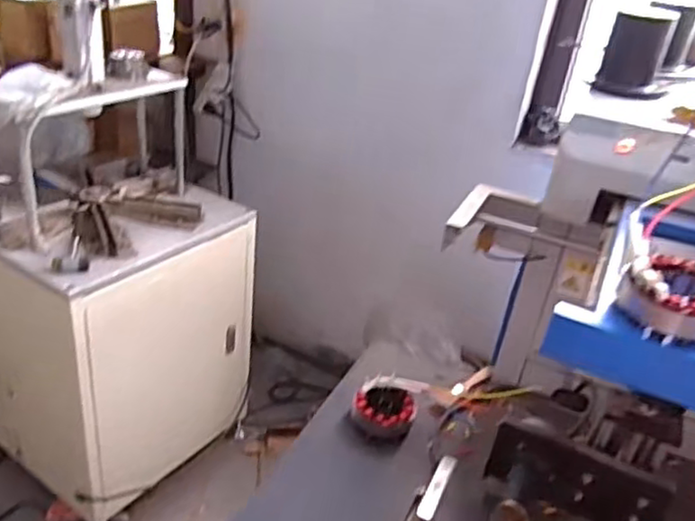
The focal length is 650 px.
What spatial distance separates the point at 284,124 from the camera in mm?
1996

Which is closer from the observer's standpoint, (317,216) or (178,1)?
(178,1)

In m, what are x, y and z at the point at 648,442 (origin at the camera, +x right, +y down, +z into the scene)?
(0.334, 0.205, 0.766)

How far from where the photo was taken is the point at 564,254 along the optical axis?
0.91 meters

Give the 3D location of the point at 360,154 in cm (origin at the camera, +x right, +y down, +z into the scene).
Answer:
(2.9, -31.8, 198.6)

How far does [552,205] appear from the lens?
2.765 feet

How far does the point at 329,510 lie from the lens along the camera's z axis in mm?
781

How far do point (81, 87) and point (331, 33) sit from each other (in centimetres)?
78.1

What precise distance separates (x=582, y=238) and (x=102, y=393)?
101.2 cm

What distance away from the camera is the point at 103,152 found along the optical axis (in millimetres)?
1849

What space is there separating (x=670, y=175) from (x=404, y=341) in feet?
3.38

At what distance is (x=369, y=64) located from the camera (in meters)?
1.86

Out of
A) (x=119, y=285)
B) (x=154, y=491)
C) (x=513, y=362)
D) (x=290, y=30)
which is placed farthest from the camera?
(x=290, y=30)

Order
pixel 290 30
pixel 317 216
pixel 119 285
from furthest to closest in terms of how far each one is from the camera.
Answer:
pixel 317 216
pixel 290 30
pixel 119 285

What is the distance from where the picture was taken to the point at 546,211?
85.2 centimetres

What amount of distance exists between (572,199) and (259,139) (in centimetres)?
134.6

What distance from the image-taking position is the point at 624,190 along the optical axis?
79.4 centimetres

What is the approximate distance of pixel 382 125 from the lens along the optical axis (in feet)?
6.33

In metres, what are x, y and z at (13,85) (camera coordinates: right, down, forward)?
(-0.637, -0.331, 1.194)

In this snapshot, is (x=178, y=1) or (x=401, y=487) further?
(x=178, y=1)

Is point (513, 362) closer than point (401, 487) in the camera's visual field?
No

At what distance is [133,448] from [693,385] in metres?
1.28

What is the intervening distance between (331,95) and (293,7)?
0.27 metres
